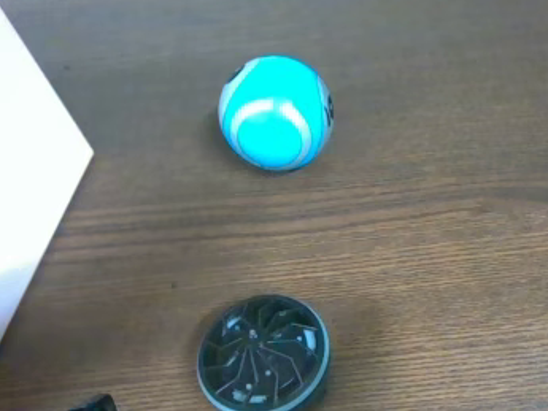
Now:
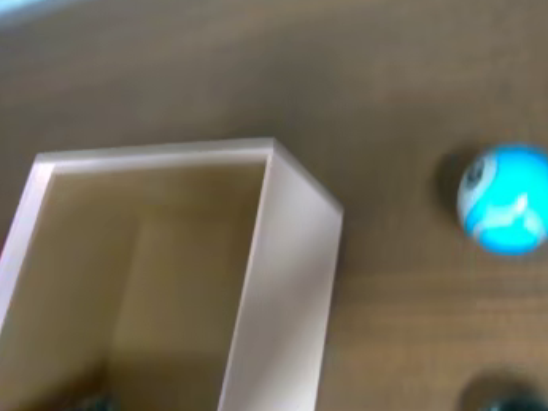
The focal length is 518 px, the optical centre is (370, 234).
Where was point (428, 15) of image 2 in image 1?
[227, 3]
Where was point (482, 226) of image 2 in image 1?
[236, 122]
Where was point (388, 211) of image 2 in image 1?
[149, 149]
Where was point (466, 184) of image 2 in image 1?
[228, 81]
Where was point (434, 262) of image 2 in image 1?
[193, 192]
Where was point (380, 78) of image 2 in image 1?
[168, 44]
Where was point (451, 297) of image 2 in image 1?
[207, 224]
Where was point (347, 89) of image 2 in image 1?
[129, 51]
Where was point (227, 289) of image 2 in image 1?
out of view
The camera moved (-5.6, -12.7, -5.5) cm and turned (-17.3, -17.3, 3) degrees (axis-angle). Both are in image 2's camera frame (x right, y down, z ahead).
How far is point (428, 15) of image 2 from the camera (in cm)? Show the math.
Same point in image 1: (227, 3)
Lens distortion: small
Without the rotation = (227, 3) rotated by (17.3, 17.3, -3) degrees = (357, -199)
Parallax in y = -199 − 15 = -214 px
Pixels from centre = -199 − 234 = -433 px
Depth = (focal length × move down − pixels from centre × move ahead) / parallax = (518 × (-12.7) − (-433) × (-5.5)) / (-214) = (-6578.6 − 2381.5) / (-214) = -8960.1 / (-214) = 41.9 cm
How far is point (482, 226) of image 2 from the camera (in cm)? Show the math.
Same point in image 1: (236, 122)
Lens distortion: small
Without the rotation = (236, 122) rotated by (17.3, 17.3, -3) degrees = (380, -48)
Parallax in y = -48 − 226 = -274 px
Pixels from centre = -48 − 234 = -282 px
Depth = (focal length × move down − pixels from centre × move ahead) / parallax = (518 × (-12.7) − (-282) × (-5.5)) / (-274) = (-6578.6 − 1551) / (-274) = -8129.6 / (-274) = 29.7 cm
